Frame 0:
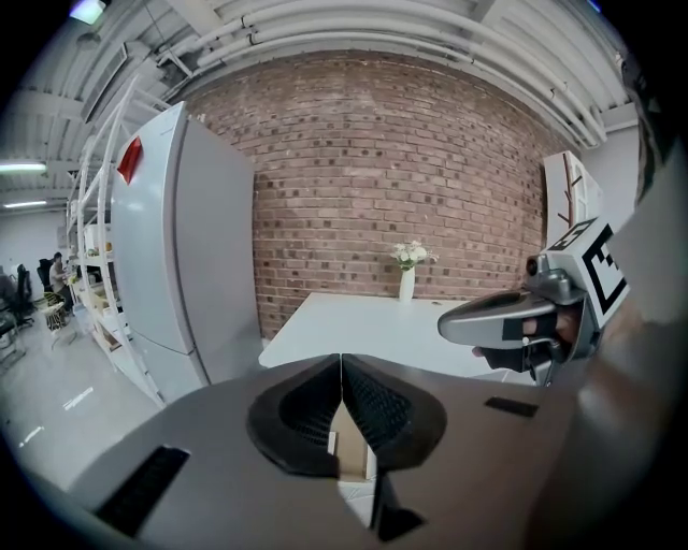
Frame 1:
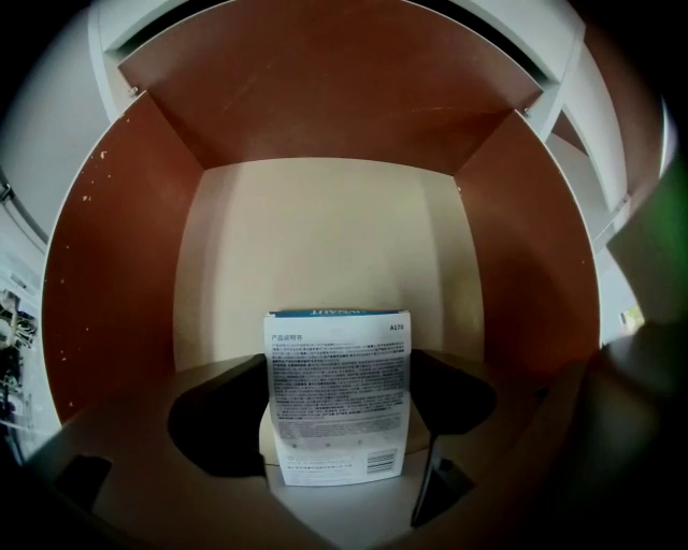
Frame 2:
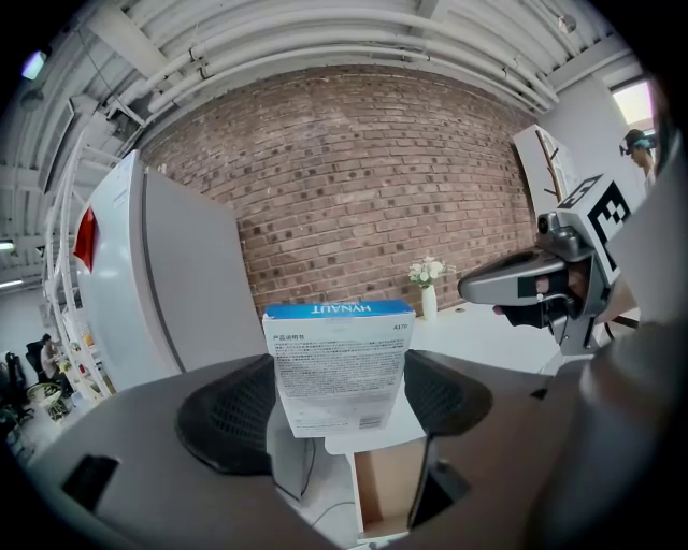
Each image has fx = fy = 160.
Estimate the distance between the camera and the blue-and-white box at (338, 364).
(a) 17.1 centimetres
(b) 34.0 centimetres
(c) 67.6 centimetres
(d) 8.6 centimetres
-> d
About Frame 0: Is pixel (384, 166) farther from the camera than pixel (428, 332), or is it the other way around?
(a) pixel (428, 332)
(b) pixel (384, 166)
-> b
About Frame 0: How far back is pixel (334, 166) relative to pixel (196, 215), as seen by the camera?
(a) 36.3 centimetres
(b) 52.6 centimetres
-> a
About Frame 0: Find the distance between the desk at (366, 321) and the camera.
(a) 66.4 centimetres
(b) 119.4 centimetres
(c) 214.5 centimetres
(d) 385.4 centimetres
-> a
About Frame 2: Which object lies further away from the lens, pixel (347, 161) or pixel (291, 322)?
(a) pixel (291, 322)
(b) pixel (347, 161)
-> b
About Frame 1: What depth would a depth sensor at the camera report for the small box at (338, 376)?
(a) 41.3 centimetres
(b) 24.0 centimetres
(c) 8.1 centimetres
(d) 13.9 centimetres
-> c
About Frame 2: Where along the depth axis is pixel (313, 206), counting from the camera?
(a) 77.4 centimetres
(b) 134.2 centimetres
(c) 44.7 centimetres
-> a
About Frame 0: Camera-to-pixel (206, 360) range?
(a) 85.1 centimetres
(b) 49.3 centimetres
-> b
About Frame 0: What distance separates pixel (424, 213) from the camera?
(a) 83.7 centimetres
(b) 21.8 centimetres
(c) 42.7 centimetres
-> a
